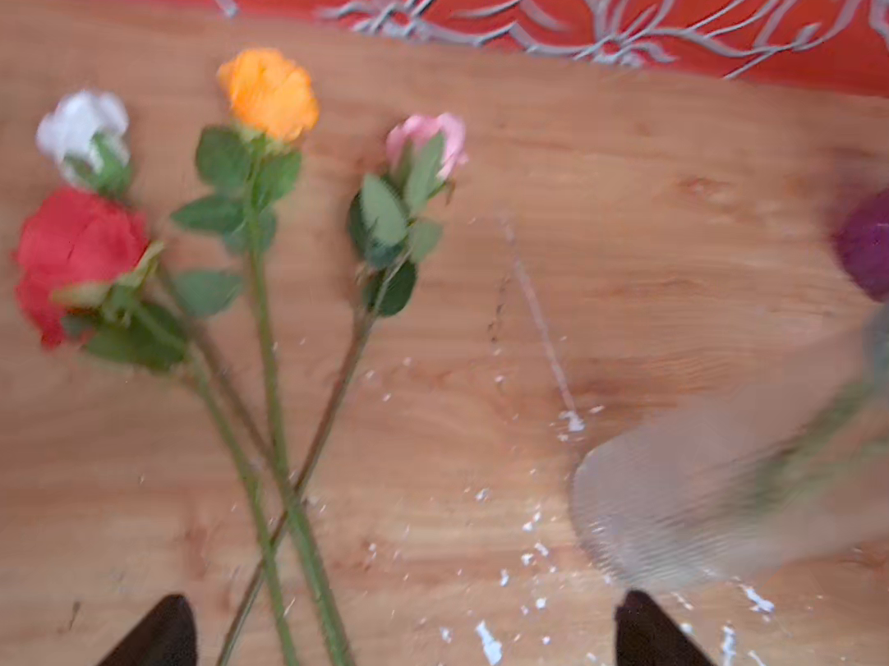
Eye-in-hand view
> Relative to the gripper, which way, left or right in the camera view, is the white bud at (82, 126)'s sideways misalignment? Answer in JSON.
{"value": "left"}
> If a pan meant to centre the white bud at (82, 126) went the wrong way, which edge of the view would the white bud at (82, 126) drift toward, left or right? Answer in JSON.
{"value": "left"}
